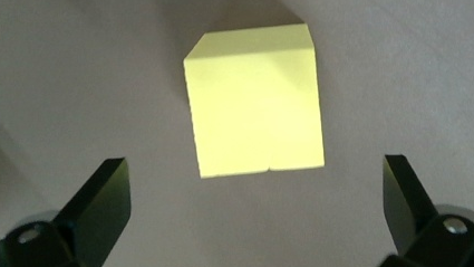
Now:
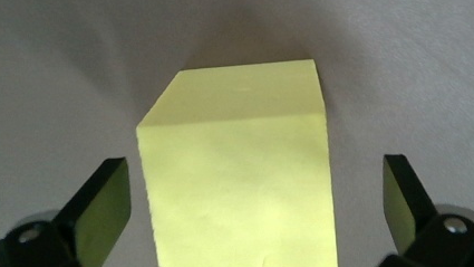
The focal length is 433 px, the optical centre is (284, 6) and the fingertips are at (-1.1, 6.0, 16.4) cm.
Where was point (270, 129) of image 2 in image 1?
[276, 61]
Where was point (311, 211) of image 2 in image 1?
[305, 121]
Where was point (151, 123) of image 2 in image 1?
[193, 57]
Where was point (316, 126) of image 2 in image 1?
[307, 57]
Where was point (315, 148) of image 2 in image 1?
[306, 73]
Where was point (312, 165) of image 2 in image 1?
[305, 86]
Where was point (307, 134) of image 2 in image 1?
[300, 63]
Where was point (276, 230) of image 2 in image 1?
[280, 134]
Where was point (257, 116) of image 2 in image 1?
[266, 52]
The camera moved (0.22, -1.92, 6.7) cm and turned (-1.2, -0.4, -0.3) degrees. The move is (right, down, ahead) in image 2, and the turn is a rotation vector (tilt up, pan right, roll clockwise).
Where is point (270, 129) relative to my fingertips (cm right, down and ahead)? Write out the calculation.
Match in image 1: (276, 61)
Lens distortion: small
Without the rotation = (276, 61) rotated by (1.2, 0.4, 0.3) degrees = (279, 52)
Disparity in y = 52 - 129 = -77 px
Pixels from centre = 52 - 6 = 46 px
Depth = (focal length * move down - pixels from centre * move ahead) / disparity = (433 * (-1.92) - 46 * 6.7) / (-77) = (-831.36 - 308.2) / (-77) = -1139.56 / (-77) = 14.8 cm
Right of the camera = (x - centre x) * depth / focal length = (270 - 284) * 14.8 / 433 = -0.5 cm
Down from the camera = (y - centre y) * depth / focal length = (129 - 6) * 14.8 / 433 = 4.2 cm
From the fingertips = (right, down, depth) - fingertips = (-0.5, 4.2, 14.8) - (-1.1, 6.0, 16.4) = (0.6, -1.8, -1.6) cm
Between the fingers? no
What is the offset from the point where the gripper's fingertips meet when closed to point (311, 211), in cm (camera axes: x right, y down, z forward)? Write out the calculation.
Match in image 1: (305, 121)
Lens distortion: small
Without the rotation = (305, 121) rotated by (1.2, 0.4, 0.3) degrees = (307, 111)
Disparity in y = 111 - 211 = -100 px
Pixels from centre = 111 - 6 = 105 px
Depth = (focal length * move down - pixels from centre * move ahead) / disparity = (433 * (-1.92) - 105 * 6.7) / (-100) = (-831.36 - 703.5) / (-100) = -1534.86 / (-100) = 15.3 cm
Right of the camera = (x - centre x) * depth / focal length = (311 - 284) * 15.3 / 433 = 1.0 cm
Down from the camera = (y - centre y) * depth / focal length = (211 - 6) * 15.3 / 433 = 7.2 cm
From the fingertips = (right, down, depth) - fingertips = (1.0, 7.2, 15.3) - (-1.1, 6.0, 16.4) = (2.1, 1.2, -1.1) cm
Between the fingers? maybe
